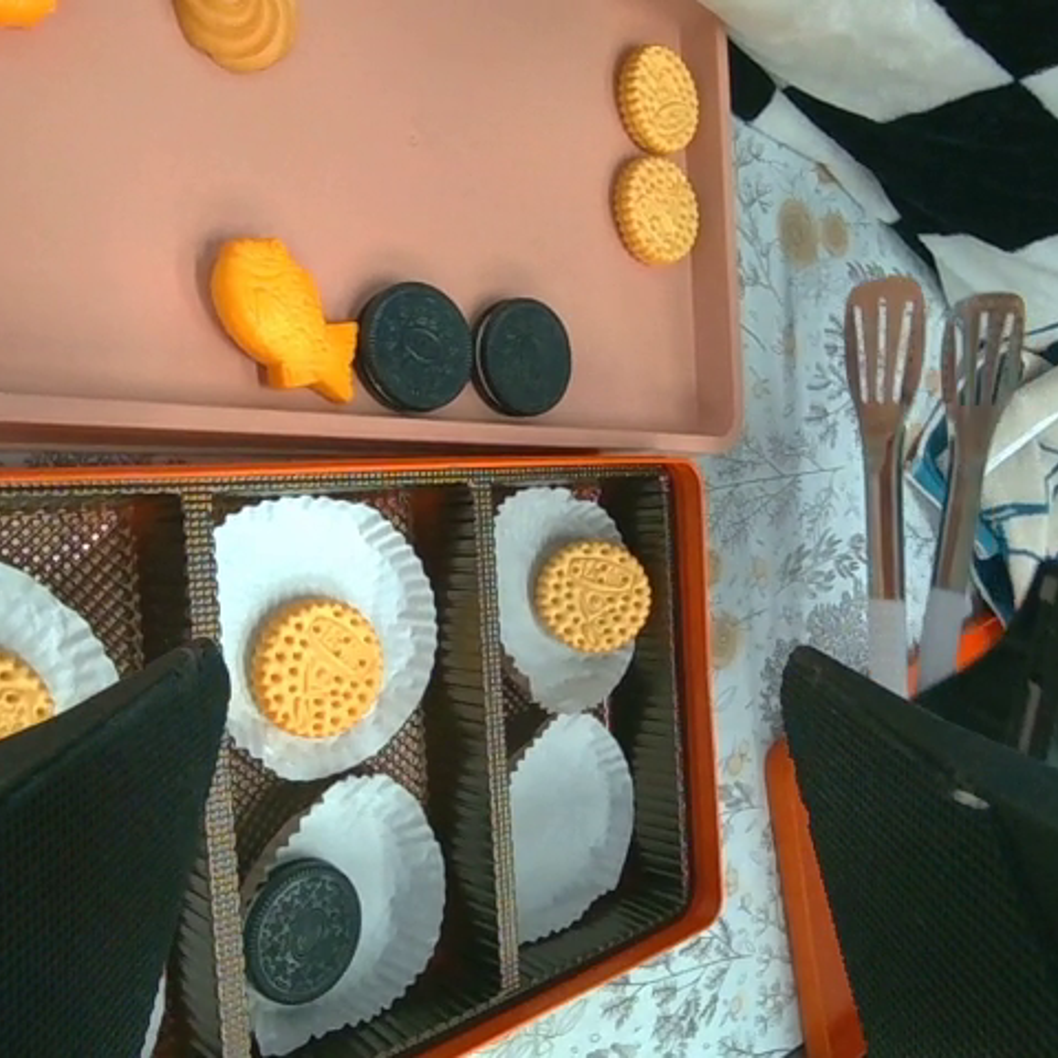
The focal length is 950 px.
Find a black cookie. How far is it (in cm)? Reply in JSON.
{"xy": [415, 329], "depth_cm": 34.0}
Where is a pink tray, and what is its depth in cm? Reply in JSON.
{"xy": [65, 155], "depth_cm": 27.7}
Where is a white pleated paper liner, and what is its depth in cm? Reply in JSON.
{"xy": [305, 545], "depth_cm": 32.6}
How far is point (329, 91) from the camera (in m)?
0.332
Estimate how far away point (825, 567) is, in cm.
56.3
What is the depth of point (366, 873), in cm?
35.1
